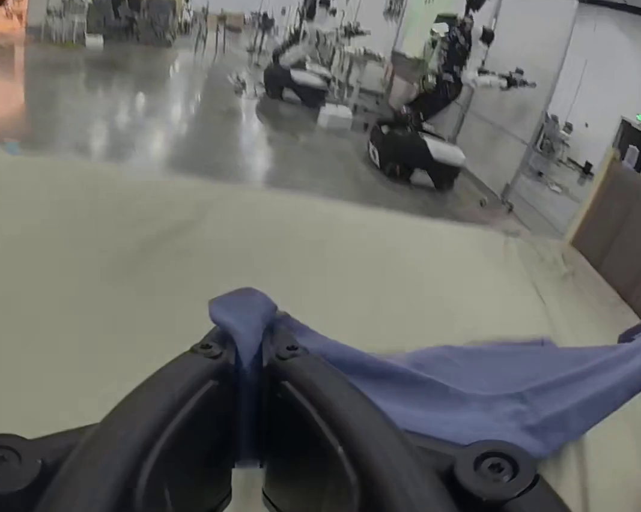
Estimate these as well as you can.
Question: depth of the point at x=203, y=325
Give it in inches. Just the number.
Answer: 15.4

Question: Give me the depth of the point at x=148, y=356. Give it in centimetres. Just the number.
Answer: 32.7

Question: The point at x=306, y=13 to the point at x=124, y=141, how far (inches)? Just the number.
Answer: 96.6

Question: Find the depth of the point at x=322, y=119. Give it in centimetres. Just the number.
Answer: 299.2

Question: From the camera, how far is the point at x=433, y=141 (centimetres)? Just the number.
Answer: 225.4

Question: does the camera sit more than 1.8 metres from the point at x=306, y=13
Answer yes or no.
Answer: Yes

